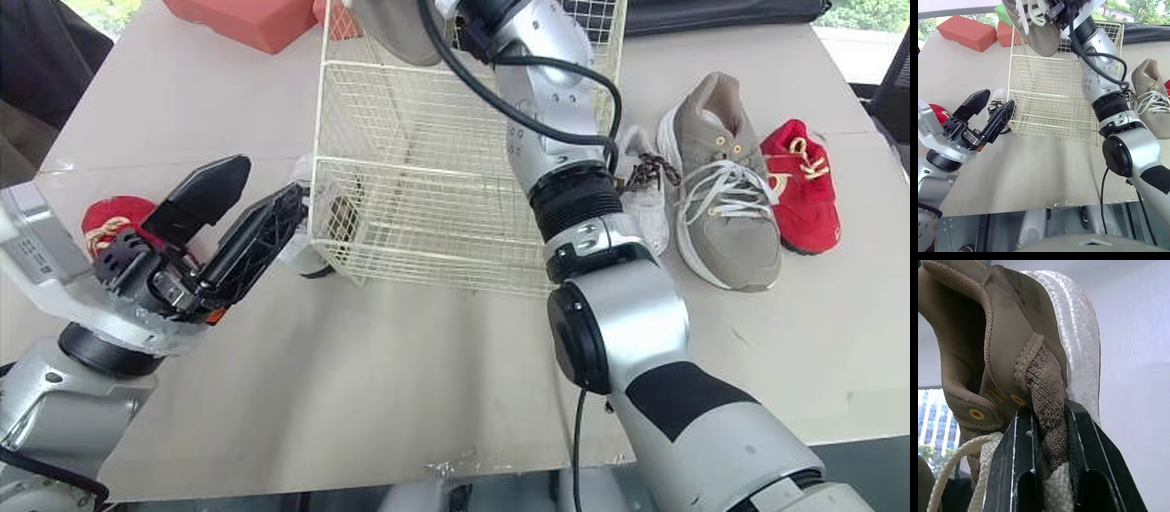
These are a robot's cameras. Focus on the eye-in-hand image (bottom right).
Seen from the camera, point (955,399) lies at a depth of 94 mm.
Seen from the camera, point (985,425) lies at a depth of 97 mm.
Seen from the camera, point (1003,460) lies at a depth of 63 mm.
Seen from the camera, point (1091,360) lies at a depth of 130 mm.
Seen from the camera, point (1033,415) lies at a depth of 76 mm.
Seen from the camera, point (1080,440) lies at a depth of 67 mm.
